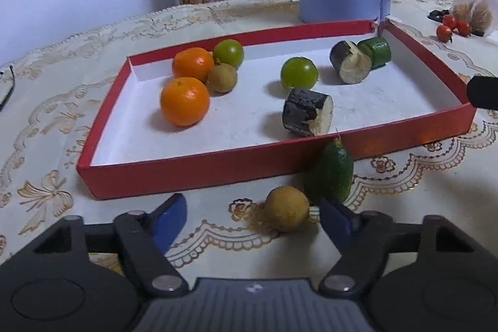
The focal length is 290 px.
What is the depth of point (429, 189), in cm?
17.3
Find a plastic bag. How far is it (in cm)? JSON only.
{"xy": [478, 4], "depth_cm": 34.7}
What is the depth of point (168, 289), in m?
0.057
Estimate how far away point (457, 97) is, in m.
0.218
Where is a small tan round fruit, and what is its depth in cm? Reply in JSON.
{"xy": [287, 209], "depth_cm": 15.4}
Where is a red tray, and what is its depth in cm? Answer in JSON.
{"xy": [410, 103], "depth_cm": 24.9}
